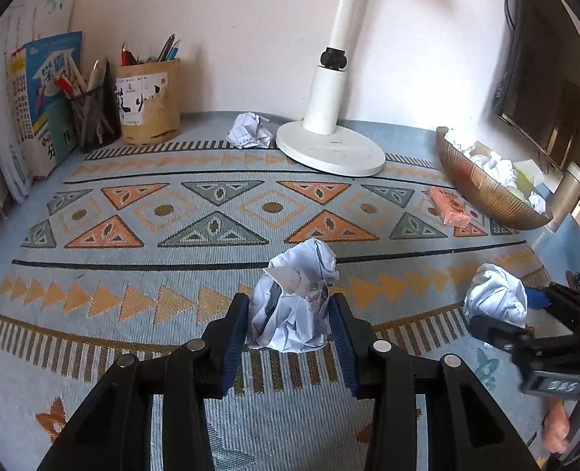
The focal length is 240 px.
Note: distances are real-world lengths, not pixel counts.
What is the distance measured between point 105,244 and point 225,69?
0.312m

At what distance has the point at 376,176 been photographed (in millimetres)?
301

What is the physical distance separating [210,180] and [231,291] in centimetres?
13.5

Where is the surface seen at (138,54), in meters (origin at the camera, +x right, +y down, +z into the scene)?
(-0.238, -0.288, 0.245)

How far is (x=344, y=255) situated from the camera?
19.0 centimetres

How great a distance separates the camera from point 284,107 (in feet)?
1.211

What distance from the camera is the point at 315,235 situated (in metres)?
0.202

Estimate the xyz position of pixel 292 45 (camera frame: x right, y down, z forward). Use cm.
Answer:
(0.5, -29.8, 29.2)

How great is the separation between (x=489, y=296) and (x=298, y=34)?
410 mm

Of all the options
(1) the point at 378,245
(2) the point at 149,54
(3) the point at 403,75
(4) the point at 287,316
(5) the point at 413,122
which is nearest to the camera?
(4) the point at 287,316

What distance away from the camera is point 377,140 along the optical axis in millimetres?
399

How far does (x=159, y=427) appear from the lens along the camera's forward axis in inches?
3.06

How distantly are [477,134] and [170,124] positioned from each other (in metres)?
0.666

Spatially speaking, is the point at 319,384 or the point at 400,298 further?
the point at 400,298

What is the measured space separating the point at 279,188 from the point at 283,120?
0.203 m

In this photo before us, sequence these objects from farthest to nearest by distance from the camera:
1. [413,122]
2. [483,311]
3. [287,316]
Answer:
1. [413,122]
2. [483,311]
3. [287,316]

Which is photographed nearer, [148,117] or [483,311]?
[483,311]

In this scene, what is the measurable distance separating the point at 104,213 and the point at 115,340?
0.435 ft

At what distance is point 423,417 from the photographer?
0.102m

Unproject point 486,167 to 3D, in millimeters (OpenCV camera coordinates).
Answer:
(308, -108, 276)

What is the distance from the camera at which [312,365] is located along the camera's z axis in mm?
124

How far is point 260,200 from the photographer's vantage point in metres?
0.225

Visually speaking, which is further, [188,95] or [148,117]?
[188,95]
